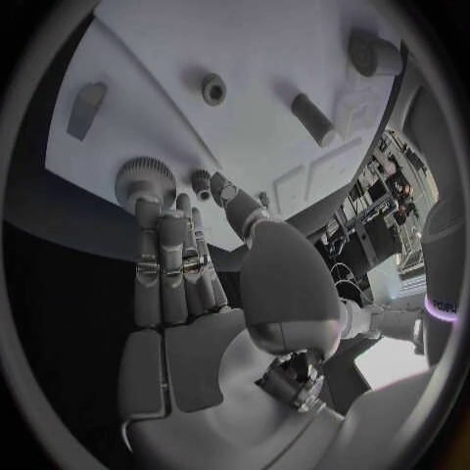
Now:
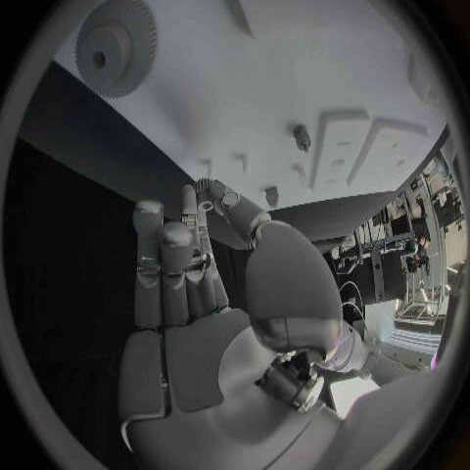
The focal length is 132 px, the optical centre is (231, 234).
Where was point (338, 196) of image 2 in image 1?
[303, 208]
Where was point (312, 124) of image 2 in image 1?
[269, 188]
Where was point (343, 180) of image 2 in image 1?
[302, 201]
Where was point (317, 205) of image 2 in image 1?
[289, 220]
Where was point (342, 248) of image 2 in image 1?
[329, 232]
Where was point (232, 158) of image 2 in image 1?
[223, 222]
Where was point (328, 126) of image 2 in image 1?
[279, 187]
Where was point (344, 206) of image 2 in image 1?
[311, 211]
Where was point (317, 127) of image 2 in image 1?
[273, 187]
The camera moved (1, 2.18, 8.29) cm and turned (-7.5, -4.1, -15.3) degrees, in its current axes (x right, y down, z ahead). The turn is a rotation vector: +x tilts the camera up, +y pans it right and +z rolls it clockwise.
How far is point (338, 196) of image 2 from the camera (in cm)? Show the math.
Match in image 1: (303, 208)
Lens distortion: too large to triangulate
Depth by eye ≈ 20.2 cm
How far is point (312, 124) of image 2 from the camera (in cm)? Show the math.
Match in image 1: (269, 188)
Lens distortion: too large to triangulate
Depth by eye ≈ 9.4 cm
